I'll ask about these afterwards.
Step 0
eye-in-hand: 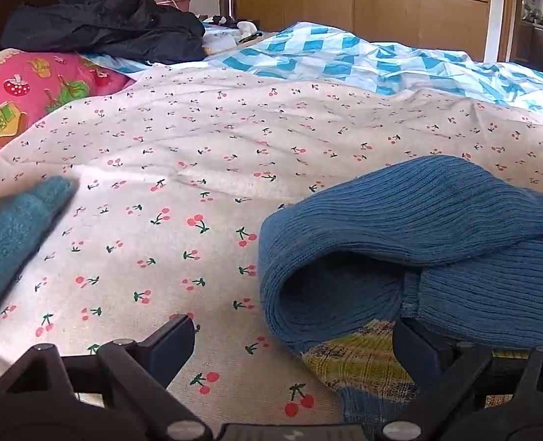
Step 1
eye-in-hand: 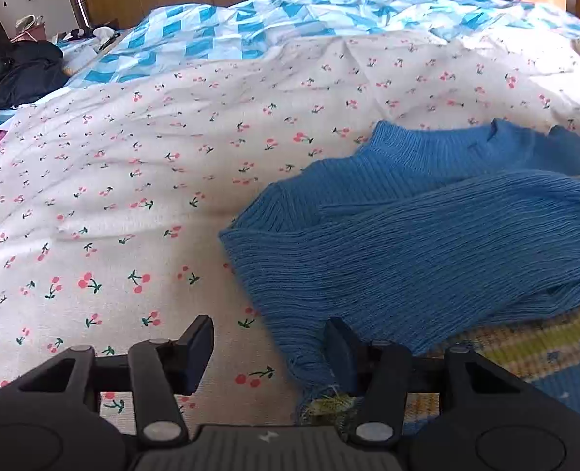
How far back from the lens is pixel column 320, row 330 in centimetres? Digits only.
16.4
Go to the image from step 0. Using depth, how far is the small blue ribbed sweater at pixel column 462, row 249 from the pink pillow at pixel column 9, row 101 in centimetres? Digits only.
57.4
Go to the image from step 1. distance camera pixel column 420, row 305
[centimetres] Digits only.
15.6
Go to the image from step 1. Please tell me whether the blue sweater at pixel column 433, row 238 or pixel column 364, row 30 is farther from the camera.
pixel column 364, row 30
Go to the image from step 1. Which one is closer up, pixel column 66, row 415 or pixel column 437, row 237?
pixel column 66, row 415
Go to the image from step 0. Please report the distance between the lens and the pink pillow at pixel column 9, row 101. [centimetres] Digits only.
41.6
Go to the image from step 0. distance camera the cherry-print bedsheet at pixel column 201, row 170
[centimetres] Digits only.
31.5
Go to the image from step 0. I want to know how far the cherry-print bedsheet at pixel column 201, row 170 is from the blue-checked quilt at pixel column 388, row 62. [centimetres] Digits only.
62.7
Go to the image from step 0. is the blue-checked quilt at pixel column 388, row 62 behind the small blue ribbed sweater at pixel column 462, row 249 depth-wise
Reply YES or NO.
YES.
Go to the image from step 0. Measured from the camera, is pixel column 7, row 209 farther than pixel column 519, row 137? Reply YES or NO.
NO.
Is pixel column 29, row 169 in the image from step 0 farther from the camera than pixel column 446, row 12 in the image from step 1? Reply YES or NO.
NO.
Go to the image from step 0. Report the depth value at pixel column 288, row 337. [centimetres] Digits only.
16.5
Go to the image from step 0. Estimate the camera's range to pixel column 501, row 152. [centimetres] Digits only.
36.2
